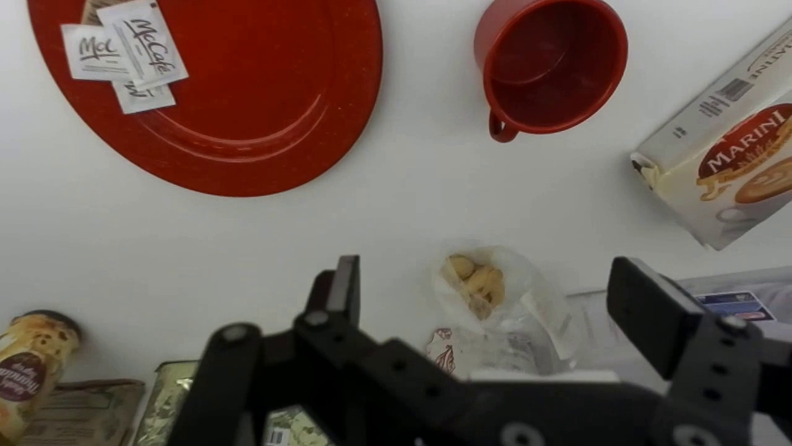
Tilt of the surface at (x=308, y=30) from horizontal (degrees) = 2
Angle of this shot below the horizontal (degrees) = 55
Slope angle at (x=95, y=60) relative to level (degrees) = 6
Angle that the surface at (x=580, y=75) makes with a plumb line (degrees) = 4
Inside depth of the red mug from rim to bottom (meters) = 0.081
